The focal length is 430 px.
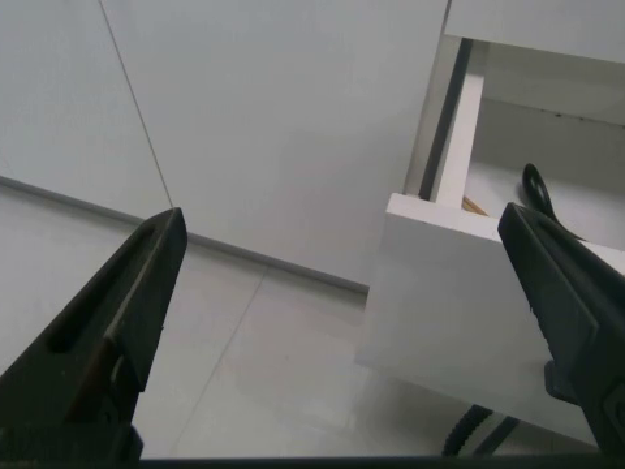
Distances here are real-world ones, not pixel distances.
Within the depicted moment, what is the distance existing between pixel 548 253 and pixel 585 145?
548 millimetres

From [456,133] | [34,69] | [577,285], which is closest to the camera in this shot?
[577,285]

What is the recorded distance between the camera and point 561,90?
55.5 cm

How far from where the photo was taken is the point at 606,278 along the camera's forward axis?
91 millimetres

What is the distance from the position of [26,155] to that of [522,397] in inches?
33.43

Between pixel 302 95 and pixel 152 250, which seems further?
pixel 302 95

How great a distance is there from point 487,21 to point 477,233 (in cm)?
23.6

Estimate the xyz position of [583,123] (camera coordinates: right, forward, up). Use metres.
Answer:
(0.368, 0.571, 0.151)

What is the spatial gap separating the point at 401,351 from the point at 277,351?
393 mm

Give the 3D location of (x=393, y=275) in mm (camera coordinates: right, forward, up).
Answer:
(55, 288, -28)

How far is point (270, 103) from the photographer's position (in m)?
0.51

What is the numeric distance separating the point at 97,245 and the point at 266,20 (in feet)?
2.02

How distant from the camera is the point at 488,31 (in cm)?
37.7

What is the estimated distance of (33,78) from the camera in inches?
24.16

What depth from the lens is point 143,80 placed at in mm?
546

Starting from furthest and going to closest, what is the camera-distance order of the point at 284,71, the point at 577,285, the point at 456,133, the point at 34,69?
1. the point at 34,69
2. the point at 284,71
3. the point at 456,133
4. the point at 577,285

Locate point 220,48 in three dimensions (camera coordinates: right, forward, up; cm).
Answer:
(-10.4, 47.8, 20.9)

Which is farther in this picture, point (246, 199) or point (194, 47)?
point (246, 199)

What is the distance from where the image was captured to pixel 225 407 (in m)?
0.66

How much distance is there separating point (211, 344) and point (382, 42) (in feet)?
1.79

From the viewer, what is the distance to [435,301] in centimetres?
29.6

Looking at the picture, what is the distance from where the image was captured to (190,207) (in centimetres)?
71.1

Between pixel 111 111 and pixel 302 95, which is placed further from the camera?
pixel 111 111
